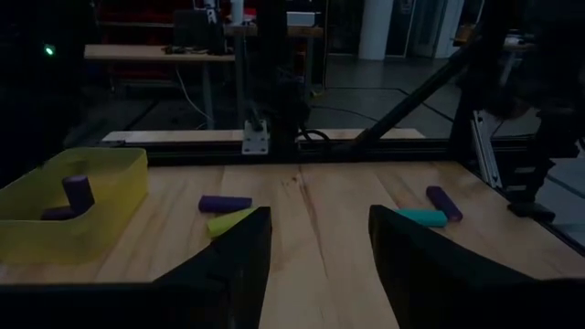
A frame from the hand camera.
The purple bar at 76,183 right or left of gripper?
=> left
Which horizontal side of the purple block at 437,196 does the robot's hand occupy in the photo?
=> left
